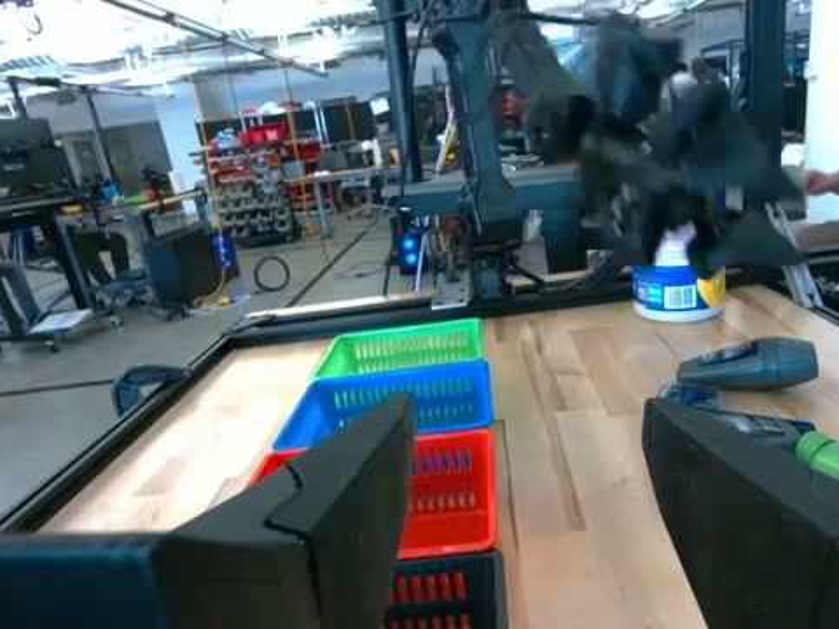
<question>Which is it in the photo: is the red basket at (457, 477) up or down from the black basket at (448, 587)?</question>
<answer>up</answer>
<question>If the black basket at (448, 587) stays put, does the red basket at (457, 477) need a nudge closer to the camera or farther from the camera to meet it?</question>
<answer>closer</answer>
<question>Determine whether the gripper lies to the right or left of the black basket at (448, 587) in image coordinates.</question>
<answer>right</answer>
